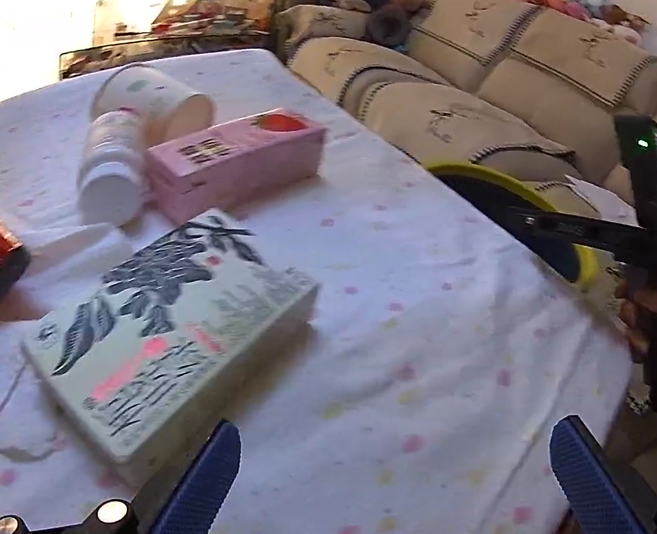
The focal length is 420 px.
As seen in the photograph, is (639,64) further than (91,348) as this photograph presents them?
Yes

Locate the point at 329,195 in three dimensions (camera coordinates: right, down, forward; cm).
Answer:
(0.0, -5.1, 30.3)

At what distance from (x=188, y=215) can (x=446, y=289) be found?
0.162 m

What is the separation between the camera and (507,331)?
9.06 inches

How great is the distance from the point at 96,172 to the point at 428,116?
1259 mm

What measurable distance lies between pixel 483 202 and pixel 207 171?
394 mm

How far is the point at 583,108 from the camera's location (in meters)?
1.316

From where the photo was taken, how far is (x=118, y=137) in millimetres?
238

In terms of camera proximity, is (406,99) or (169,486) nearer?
(169,486)

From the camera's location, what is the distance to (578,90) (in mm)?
1340

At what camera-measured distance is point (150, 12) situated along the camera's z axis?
7.275ft

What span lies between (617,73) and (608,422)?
1.600 meters

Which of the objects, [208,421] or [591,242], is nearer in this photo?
[208,421]

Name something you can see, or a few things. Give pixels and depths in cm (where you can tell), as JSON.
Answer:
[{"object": "dotted tablecloth", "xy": [367, 287], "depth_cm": 23.8}, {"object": "crumpled tissue", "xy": [18, 417]}, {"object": "tipped paper cup", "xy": [155, 98], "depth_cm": 27.8}, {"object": "pink carton", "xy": [237, 163], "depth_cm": 25.1}, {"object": "white bottle", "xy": [114, 170], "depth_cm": 21.9}]

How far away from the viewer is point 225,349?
0.503 feet

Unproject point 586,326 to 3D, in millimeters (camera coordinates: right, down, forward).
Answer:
(175, 38, 249)

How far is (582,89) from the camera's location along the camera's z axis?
1.324 meters

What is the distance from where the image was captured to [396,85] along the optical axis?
1474 millimetres
